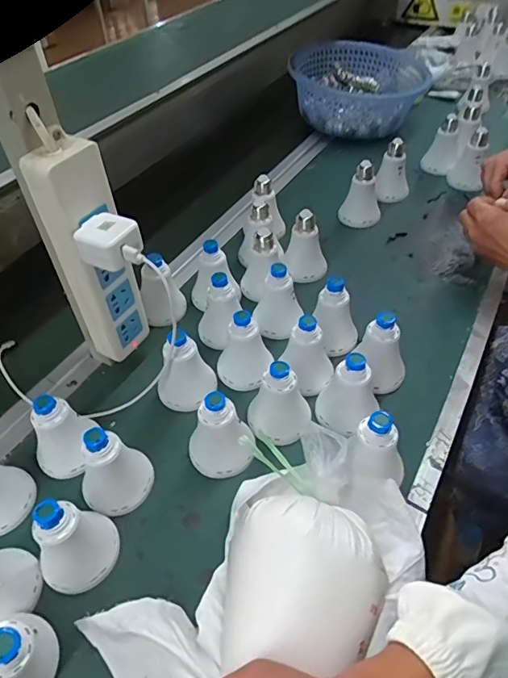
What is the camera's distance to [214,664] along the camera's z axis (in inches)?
12.96

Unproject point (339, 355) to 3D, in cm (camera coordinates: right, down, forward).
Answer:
(10.0, 1.9, 54.5)

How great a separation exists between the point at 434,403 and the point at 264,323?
0.212m

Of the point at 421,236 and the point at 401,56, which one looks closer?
the point at 421,236

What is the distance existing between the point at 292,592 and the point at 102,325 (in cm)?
29.9

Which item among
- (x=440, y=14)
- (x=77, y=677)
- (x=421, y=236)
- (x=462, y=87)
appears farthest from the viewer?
(x=440, y=14)

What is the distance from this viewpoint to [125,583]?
1.284 ft

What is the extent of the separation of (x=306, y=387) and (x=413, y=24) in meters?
1.639

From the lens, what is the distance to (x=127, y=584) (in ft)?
1.283

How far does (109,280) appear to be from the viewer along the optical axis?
0.445m

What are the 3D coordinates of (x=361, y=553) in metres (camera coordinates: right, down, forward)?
(0.076, 0.152, 0.330)

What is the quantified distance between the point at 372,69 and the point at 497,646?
1148mm

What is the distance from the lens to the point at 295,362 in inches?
19.69

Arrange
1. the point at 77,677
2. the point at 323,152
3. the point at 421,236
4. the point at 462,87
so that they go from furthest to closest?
1. the point at 462,87
2. the point at 323,152
3. the point at 421,236
4. the point at 77,677

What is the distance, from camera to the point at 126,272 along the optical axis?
467 mm

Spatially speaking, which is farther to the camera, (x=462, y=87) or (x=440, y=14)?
(x=440, y=14)

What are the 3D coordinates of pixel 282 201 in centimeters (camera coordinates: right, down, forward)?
(4.8, -23.3, 78.8)

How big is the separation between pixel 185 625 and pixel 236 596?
0.053 metres

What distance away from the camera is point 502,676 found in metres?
0.270

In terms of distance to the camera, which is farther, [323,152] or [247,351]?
[323,152]

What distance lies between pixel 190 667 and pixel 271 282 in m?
0.372

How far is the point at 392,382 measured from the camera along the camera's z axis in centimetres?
50.5

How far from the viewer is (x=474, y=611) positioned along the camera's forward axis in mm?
280
